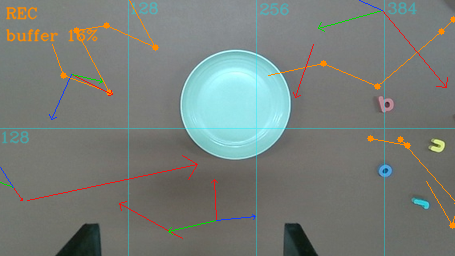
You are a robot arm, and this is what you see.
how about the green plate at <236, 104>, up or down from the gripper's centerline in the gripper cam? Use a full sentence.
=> Shift up, then it points at the green plate at <236, 104>.
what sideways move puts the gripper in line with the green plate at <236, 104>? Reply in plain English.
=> 53 mm right to line up with the green plate at <236, 104>.
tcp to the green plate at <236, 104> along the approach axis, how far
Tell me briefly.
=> Looks like 418 mm.
